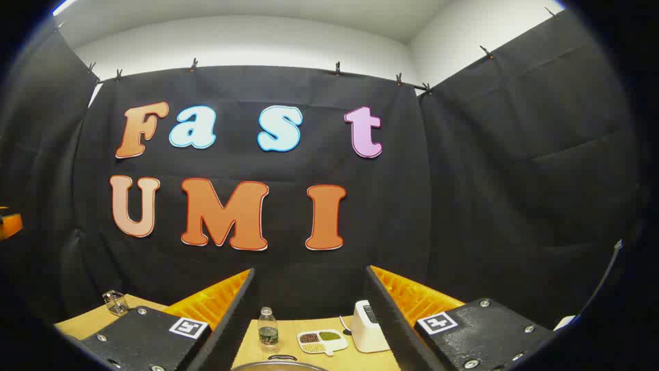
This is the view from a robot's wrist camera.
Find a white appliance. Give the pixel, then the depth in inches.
[368, 326], 18.9 inches
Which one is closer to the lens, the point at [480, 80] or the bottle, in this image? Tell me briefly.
Between the point at [480, 80] and the bottle, the lens is nearest to the bottle.
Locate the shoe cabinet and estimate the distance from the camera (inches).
I can't spot any shoe cabinet.
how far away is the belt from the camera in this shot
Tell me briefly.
This photo doesn't show any belt.
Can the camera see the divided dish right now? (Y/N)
Y
